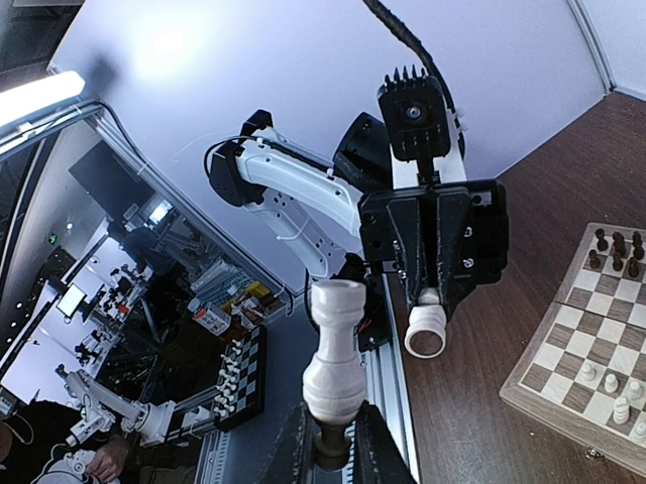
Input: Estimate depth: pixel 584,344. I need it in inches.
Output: ~12.3 inches
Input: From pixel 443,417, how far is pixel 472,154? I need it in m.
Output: ~0.557 meters
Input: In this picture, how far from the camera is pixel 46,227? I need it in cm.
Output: ~323.2 centimeters
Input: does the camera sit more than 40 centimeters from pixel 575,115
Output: yes
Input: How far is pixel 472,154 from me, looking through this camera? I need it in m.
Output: ~0.712 meters
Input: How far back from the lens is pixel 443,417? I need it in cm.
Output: ~40.9 centimeters
